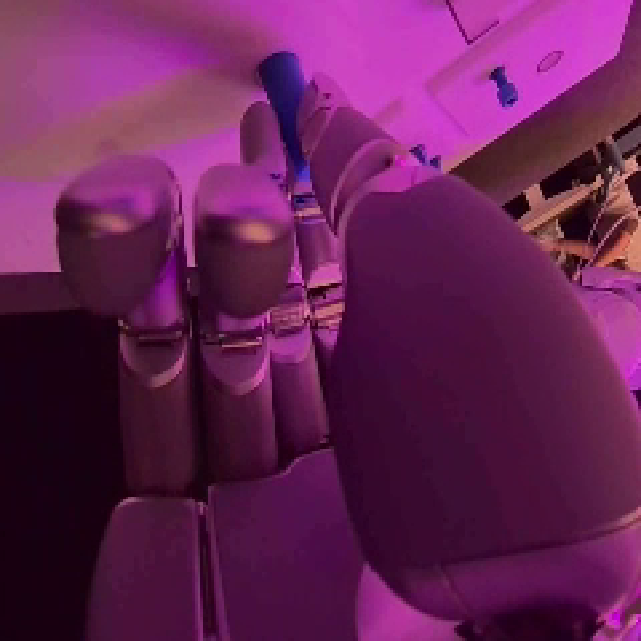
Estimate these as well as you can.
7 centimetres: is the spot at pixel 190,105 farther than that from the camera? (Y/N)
Y.
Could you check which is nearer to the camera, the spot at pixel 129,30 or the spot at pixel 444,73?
That's the spot at pixel 129,30.
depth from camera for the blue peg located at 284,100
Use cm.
Roughly 11.7 centimetres from the viewpoint.
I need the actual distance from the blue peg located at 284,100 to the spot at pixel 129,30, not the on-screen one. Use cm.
Estimated: 5.8 centimetres.
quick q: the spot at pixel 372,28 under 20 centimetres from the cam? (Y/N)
Y.
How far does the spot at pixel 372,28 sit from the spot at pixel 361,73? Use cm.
Roughly 2.7 centimetres in a straight line.
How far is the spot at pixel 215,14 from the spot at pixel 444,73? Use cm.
Around 13.5 centimetres, point to point.
